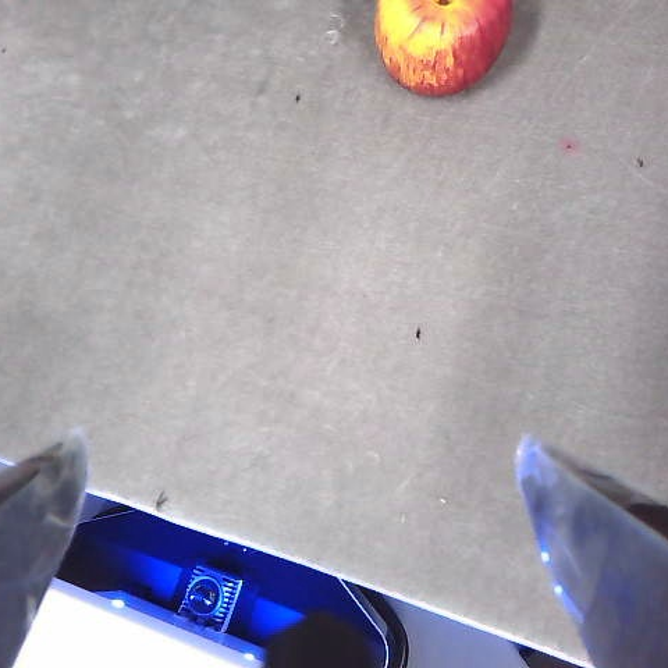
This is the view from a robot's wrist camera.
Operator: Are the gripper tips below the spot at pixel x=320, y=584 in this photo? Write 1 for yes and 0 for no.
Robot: 0.
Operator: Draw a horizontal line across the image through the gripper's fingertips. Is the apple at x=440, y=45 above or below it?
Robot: The apple at x=440, y=45 appears above the gripper's fingertips in the image.
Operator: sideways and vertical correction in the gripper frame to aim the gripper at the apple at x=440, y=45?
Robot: You'd move 2.6 in to the right and 3.6 in up.
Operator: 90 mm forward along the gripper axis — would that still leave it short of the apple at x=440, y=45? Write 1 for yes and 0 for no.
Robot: 1
